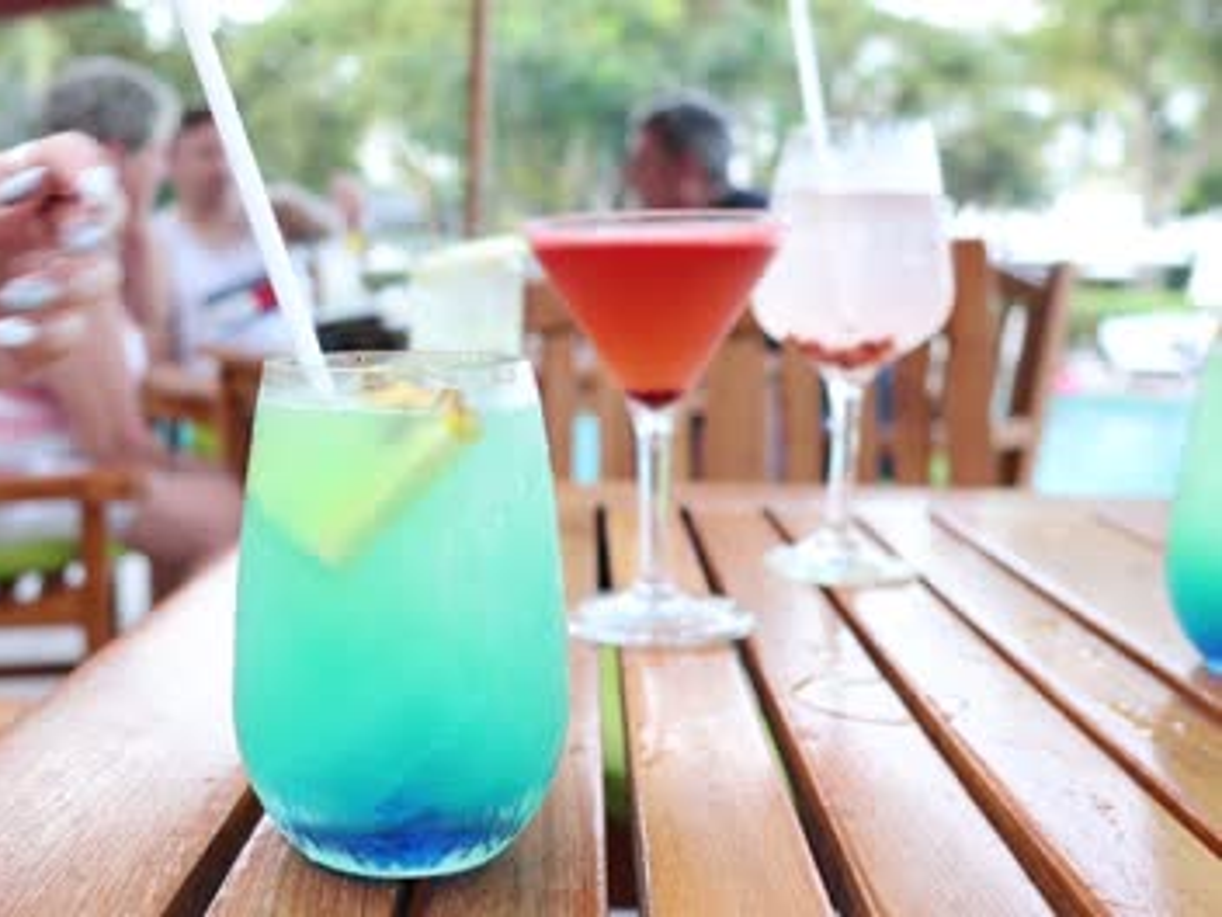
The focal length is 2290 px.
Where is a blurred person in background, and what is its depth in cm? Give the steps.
Position in the image: (91, 373)
Opposite edges: (57, 533), (133, 67)
Apparent span = sqrt((133 - 57)^2 + (533 - 67)^2) = 472 px
Real span: about 85.3 cm
Distance = focal length * real span / apparent span = 2290 * 85.3 / 472 = 413.8 cm
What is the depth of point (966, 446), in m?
3.485
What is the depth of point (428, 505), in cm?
188.3
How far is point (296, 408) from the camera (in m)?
1.903
